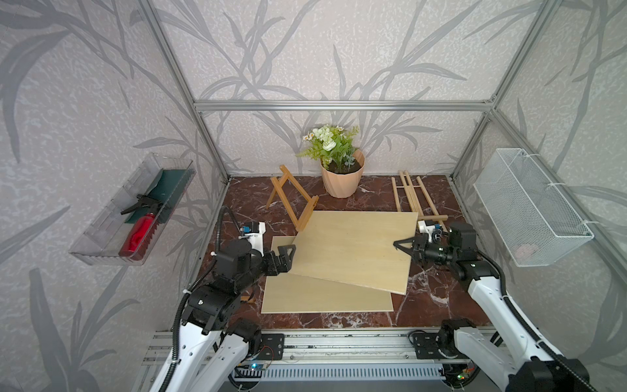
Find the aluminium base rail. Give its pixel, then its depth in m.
(385, 356), 0.737 m
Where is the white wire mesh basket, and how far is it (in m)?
(543, 229), 0.616 m
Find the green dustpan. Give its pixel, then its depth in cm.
(172, 187), 69.4 cm
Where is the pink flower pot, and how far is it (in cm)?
(342, 180), 101.3 cm
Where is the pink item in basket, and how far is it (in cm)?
(522, 251), 72.7 cm
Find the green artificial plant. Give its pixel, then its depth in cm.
(332, 144), 92.2 cm
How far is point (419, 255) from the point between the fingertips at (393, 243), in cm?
9.5
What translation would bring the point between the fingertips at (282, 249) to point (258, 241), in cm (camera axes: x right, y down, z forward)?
-4.5, -4.2, -9.1
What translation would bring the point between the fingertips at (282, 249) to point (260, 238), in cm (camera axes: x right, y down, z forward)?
-4.0, -4.9, -9.0
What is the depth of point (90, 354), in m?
0.570
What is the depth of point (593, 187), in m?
0.626
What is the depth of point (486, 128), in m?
1.016
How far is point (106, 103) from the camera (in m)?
0.609
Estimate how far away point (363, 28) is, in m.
0.782
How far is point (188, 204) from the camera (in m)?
0.963
